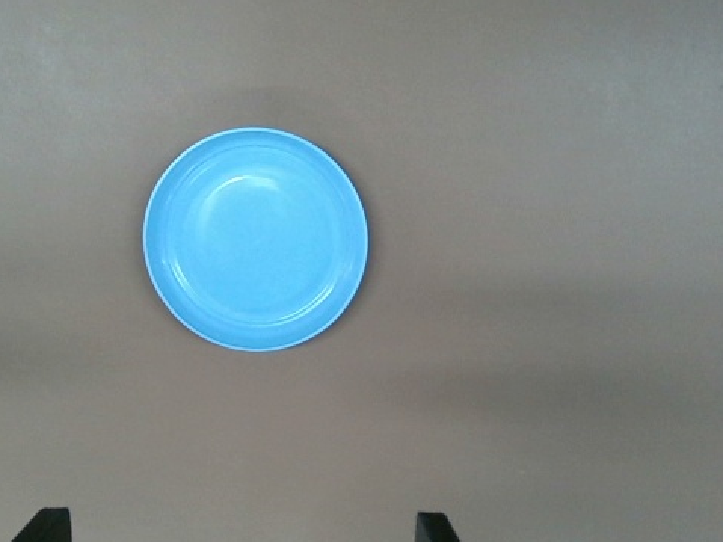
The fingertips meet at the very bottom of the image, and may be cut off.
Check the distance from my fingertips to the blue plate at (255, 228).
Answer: 39.2 cm
